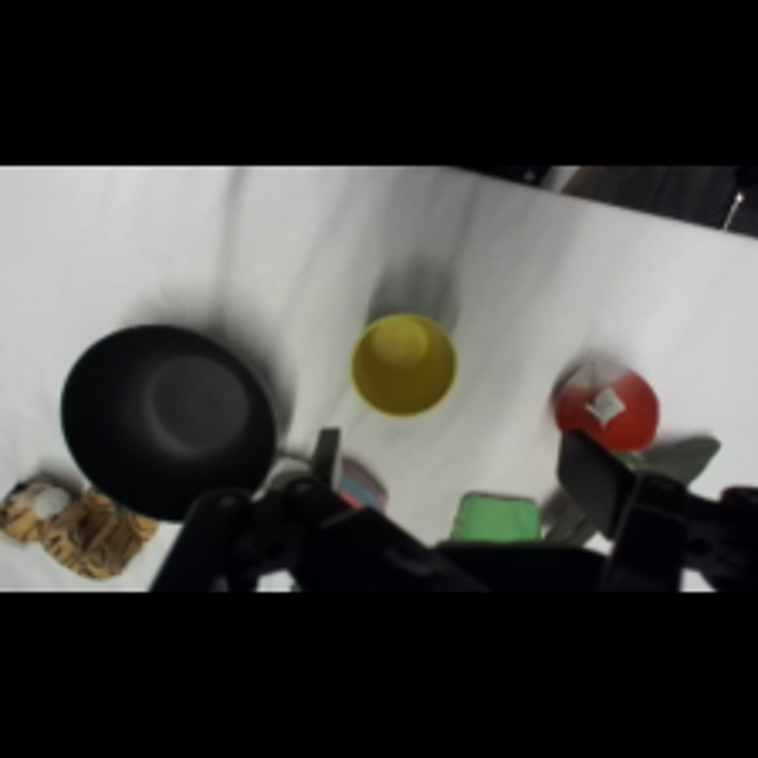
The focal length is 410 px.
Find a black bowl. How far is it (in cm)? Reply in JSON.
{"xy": [170, 417], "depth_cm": 39.3}
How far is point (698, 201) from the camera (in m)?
1.084
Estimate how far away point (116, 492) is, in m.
0.353
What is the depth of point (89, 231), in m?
0.348
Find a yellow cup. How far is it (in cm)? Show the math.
Position in the image: (404, 367)
Endpoints: (353, 363), (455, 363)
Span in the image = 455 - 353 = 102 px
Physical span: about 8.5 cm
Distance = focal length * physical span / span in the image = 410 * 8.5 / 102 = 34.2 cm
